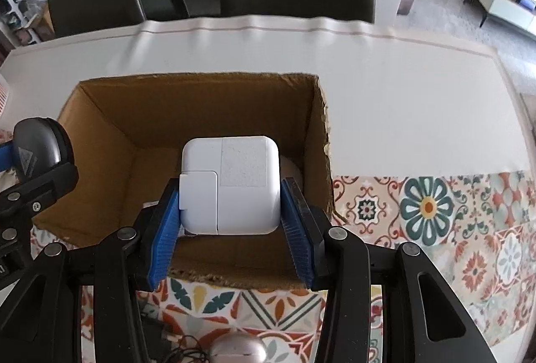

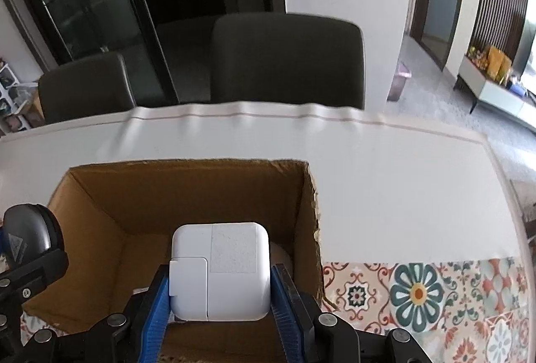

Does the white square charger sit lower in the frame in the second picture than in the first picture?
Yes
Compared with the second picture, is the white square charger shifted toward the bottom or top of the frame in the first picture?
Top
